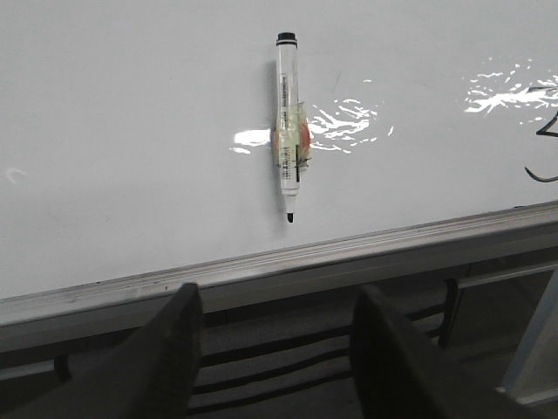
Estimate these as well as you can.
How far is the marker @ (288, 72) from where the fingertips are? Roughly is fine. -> 9 inches
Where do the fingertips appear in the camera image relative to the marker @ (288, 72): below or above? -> below
